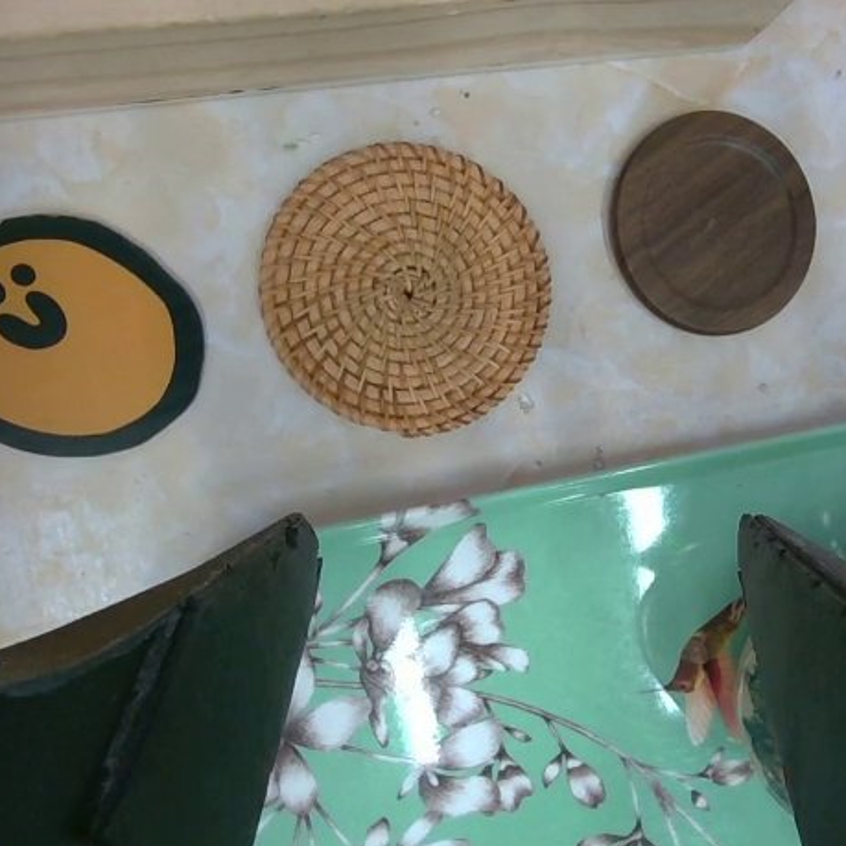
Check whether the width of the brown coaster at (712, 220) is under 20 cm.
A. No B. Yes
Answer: B.
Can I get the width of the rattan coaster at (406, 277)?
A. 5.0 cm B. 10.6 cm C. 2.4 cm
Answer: B.
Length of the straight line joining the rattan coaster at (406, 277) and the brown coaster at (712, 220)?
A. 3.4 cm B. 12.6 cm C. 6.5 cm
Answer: B.
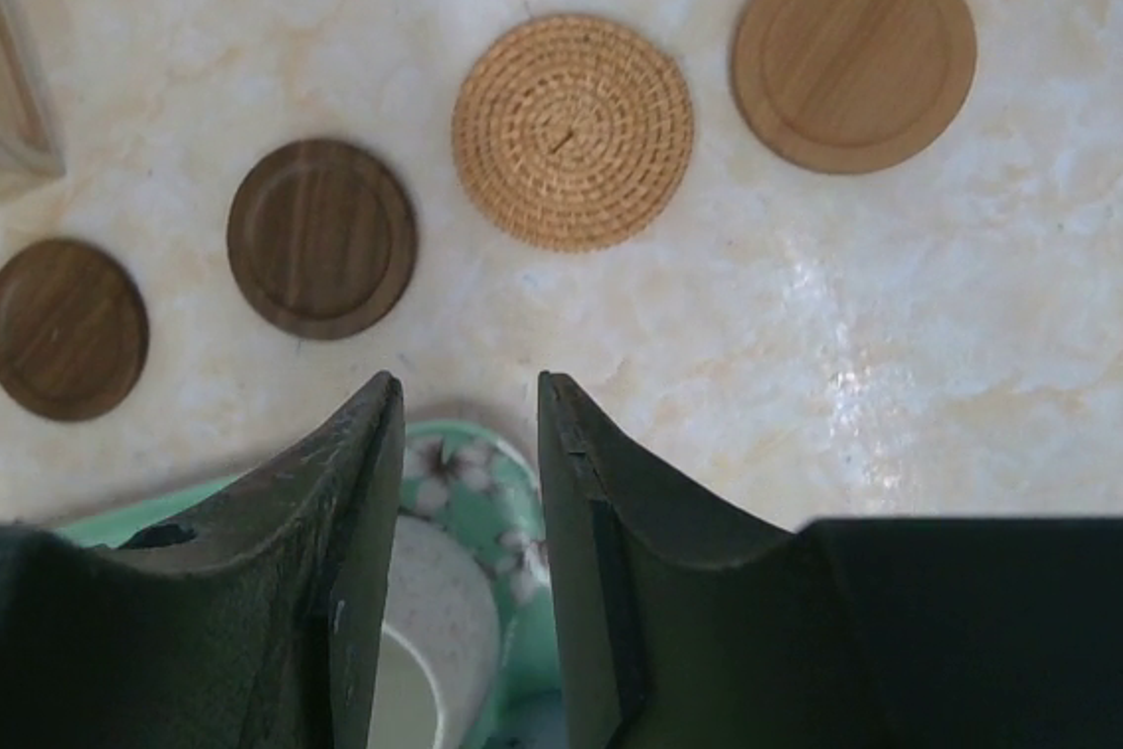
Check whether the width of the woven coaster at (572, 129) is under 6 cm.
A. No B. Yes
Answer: A.
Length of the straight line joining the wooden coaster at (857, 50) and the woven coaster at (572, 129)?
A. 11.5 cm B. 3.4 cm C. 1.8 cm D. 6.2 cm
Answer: A.
